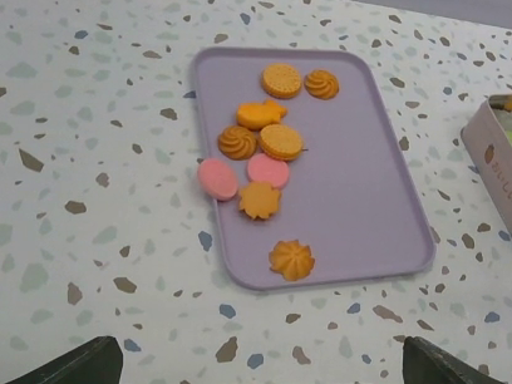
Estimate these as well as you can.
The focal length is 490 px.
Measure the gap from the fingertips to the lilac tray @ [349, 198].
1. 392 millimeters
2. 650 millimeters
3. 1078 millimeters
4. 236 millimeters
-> 1.
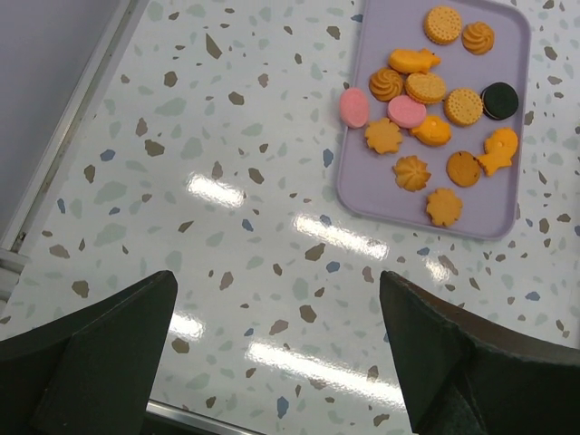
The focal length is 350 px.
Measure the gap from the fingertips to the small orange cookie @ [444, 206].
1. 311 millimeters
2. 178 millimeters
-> 1.
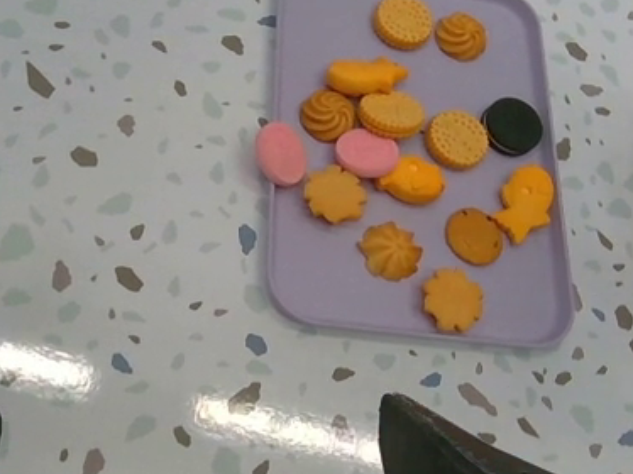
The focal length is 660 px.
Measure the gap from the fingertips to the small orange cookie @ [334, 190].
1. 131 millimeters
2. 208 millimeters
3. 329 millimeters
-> 3.
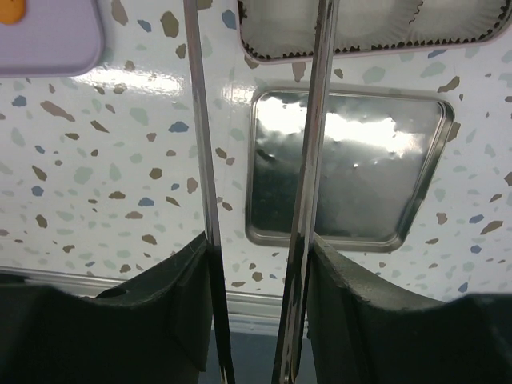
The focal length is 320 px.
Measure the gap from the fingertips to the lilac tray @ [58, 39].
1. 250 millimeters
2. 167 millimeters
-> 1.
